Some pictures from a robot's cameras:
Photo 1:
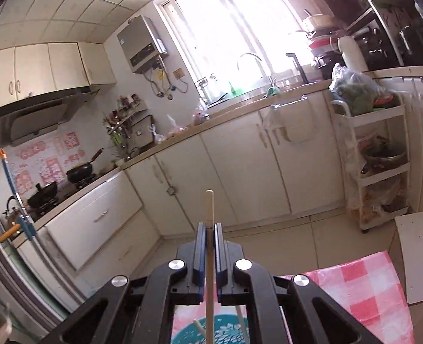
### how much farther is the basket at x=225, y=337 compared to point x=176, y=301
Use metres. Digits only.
0.180

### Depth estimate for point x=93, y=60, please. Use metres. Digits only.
1.374

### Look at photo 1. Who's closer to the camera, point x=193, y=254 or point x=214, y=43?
point x=193, y=254

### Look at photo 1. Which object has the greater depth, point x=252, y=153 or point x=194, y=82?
point x=194, y=82

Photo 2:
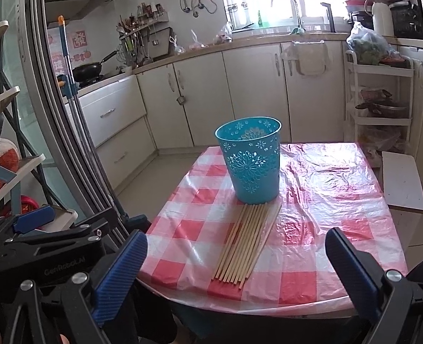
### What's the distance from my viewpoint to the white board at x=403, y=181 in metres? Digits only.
0.561

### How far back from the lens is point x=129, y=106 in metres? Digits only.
1.487

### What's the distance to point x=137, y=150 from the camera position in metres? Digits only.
1.646

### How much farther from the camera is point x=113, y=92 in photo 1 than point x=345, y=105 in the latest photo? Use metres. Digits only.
0.567

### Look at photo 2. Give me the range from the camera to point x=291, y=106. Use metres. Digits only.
1.261

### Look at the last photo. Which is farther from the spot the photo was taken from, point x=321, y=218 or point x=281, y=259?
point x=321, y=218

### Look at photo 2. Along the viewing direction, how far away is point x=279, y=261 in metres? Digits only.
0.321

